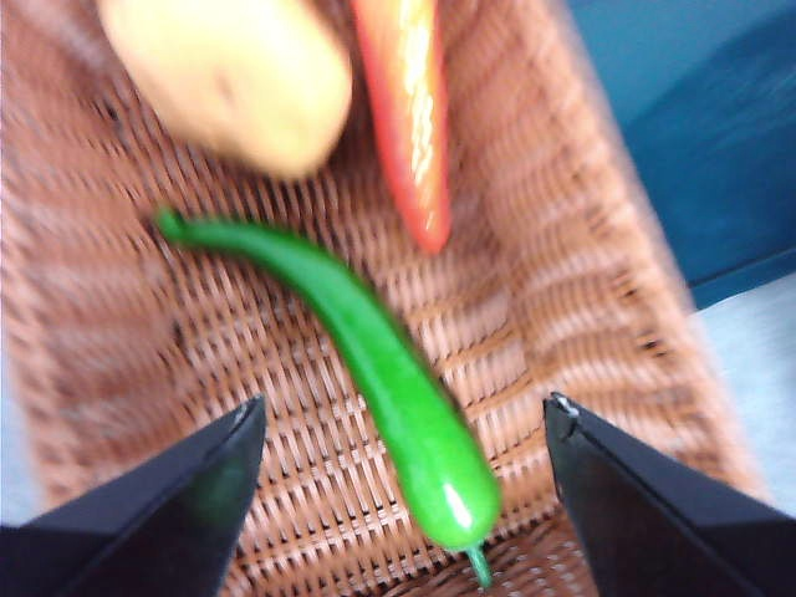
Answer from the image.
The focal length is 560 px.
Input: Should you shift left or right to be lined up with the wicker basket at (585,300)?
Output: Right
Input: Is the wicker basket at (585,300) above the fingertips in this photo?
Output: Yes
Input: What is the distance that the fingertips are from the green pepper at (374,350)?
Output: About 7.1 cm
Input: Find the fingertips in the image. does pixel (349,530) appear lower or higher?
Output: Lower
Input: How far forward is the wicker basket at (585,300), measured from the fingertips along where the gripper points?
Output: About 7.4 cm
